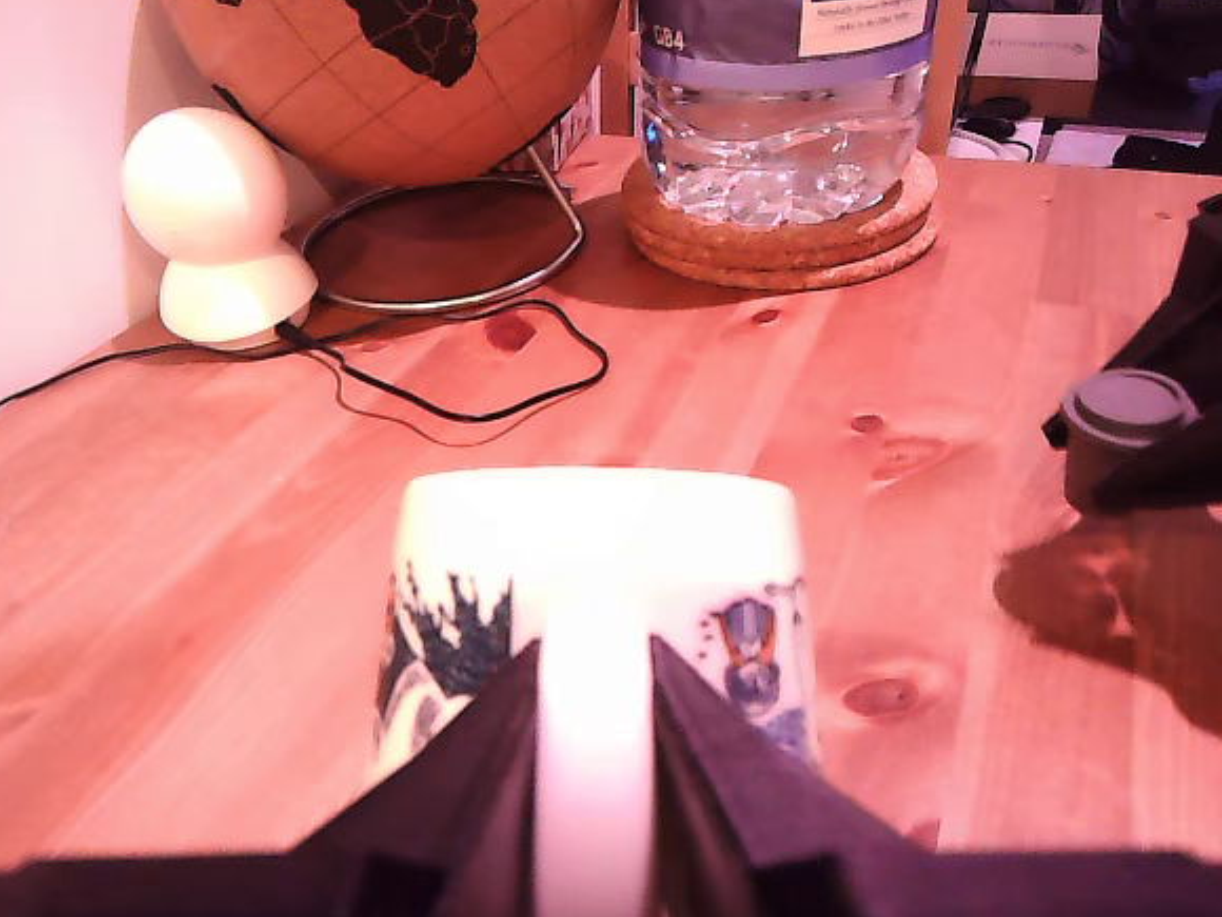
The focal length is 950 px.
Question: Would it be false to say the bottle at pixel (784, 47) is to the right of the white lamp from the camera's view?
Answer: no

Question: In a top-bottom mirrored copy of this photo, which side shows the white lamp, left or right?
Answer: left

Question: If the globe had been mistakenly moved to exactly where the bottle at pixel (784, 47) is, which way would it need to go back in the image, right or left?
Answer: left

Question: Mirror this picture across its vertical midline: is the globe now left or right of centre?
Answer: right

